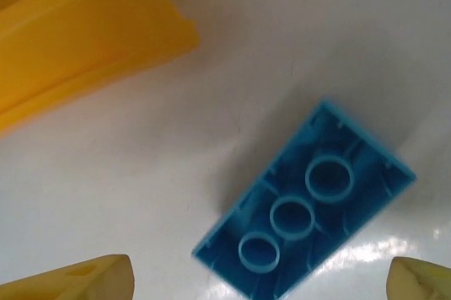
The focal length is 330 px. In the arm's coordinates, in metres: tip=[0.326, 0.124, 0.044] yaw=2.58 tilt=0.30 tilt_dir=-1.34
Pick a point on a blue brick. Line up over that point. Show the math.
Blue brick: pixel (334, 177)
Where the gripper would land: (267, 255)
Gap right in the picture: about 0.019 m
Gap up in the picture: about 0.026 m
Picture right, in the arm's axes = (cos(yaw), sin(yaw)) = (cos(2.58), sin(2.58)) = (-0.846, 0.533)
Picture up, in the arm's axes = (-sin(yaw), cos(yaw)) = (-0.533, -0.846)
Move = gap right * picture right + gap up * picture up = 0.019 * (-0.846, 0.533) + 0.026 * (-0.533, -0.846) = (-0.030, -0.012) m
Target = tip + move = (0.326, 0.124) + (-0.030, -0.012) = (0.296, 0.112) m
Distance to move = sqrt((-0.030)^2 + (-0.012)^2) = 0.032 m
Lined up before moving (within 0.02 m)? 0.032 >= 0.02, so no
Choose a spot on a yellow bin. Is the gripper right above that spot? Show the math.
Yellow bin: pixel (78, 19)
Where the gripper would land: (267, 255)
Gap right in the picture: about -0.040 m
Gap up in the picture: about 0.067 m
Picture right, in the arm's axes = (cos(yaw), sin(yaw)) = (cos(2.58), sin(2.58)) = (-0.846, 0.533)
Picture up, in the arm's axes = (-sin(yaw), cos(yaw)) = (-0.533, -0.846)
Move = gap right * picture right + gap up * picture up = -0.040 * (-0.846, 0.533) + 0.067 * (-0.533, -0.846) = (-0.002, -0.078) m
Target = tip + move = (0.326, 0.124) + (-0.002, -0.078) = (0.324, 0.046) m
Distance to move = sqrt((-0.002)^2 + (-0.078)^2) = 0.078 m
Lined up (within 0.02 m)? 0.078 >= 0.02, so no
